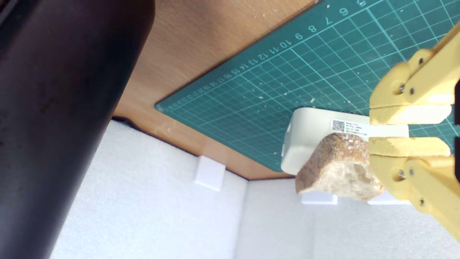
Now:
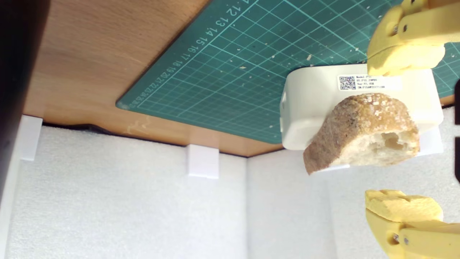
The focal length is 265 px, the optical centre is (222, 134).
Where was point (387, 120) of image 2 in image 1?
[356, 154]
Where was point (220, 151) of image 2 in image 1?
[226, 168]
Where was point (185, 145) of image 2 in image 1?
[197, 155]
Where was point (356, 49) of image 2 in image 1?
[348, 101]
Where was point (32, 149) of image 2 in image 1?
hidden
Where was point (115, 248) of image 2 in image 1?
[120, 227]
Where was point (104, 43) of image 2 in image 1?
[165, 59]
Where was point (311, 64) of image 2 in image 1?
[313, 106]
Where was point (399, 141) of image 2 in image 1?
[366, 175]
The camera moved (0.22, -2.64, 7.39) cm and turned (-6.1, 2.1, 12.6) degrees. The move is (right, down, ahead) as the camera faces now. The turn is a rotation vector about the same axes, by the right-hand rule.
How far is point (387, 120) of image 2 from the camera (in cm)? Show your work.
Same point in image 1: (356, 154)
Lens distortion: small
Corrected for the turn = (356, 154) rotated by (6.1, -2.1, -12.6) degrees = (343, 98)
Parallax in x = 343 − 387 = -44 px
Pixels from centre = 343 − 222 = 121 px
Depth = (focal length × move right − pixels from centre × move ahead) ÷ parallax = (265 × 0.22 − 121 × 7.39) ÷ (-44) = (58.3 − 894.19) ÷ (-44) = -835.89 ÷ (-44) = 19.0 cm
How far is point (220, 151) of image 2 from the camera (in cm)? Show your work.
Same point in image 1: (226, 168)
Lens distortion: small
Corrected for the turn = (226, 168) rotated by (6.1, -2.1, -12.6) degrees = (221, 139)
Parallax in y = 139 − 151 = -12 px
Pixels from centre = 139 − 134 = 5 px
Depth = (focal length × move down − pixels from centre × move ahead) ÷ parallax = (265 × (-2.64) − 5 × 7.39) ÷ (-12) = (-699.6 − 36.95) ÷ (-12) = -736.55 ÷ (-12) = 61.4 cm
